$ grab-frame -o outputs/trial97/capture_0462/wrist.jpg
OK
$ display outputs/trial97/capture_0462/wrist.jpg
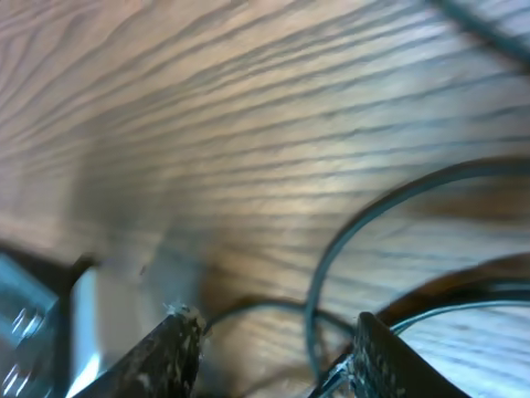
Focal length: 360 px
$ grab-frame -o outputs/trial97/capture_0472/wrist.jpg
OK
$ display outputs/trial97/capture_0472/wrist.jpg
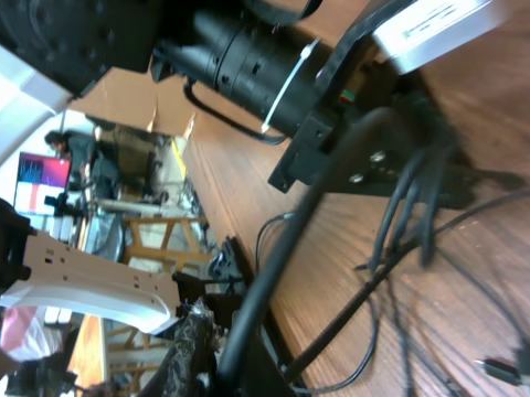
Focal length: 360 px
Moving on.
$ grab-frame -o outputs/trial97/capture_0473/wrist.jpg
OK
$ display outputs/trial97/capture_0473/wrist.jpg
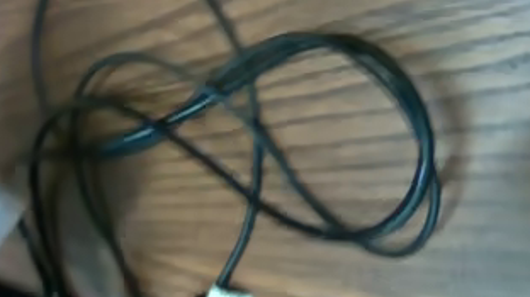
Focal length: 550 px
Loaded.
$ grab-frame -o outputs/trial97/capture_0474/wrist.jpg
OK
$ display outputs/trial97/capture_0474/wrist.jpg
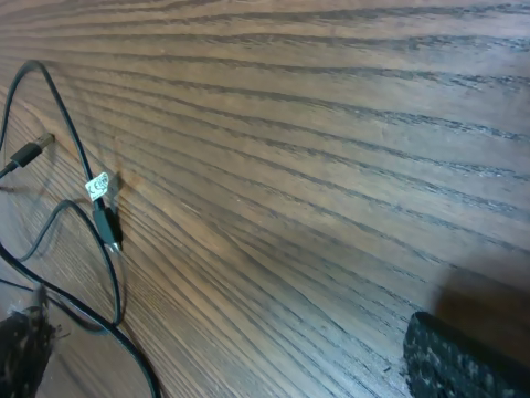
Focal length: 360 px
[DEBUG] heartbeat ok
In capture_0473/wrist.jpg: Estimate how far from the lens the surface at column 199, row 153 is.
about 246 millimetres
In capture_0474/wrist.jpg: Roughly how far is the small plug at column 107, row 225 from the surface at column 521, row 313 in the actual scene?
about 187 millimetres
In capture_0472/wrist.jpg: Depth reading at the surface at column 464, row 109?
about 347 millimetres
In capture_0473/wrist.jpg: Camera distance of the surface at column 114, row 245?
about 295 millimetres
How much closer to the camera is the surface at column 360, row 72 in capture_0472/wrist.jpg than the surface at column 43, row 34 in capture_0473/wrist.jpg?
110 millimetres
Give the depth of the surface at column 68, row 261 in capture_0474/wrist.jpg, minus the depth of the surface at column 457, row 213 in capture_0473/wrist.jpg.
74 millimetres
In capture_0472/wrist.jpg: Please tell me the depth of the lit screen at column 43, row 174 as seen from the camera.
about 2586 millimetres
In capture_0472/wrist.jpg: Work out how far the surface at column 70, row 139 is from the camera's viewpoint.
about 3233 millimetres
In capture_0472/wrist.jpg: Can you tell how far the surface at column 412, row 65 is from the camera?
about 162 millimetres
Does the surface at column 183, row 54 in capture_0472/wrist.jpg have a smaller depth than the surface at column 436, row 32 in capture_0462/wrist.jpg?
no
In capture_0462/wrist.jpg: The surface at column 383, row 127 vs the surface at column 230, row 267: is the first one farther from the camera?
no
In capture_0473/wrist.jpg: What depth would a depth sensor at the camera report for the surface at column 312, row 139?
about 212 millimetres
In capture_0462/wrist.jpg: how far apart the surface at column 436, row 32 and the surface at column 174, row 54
about 110 millimetres
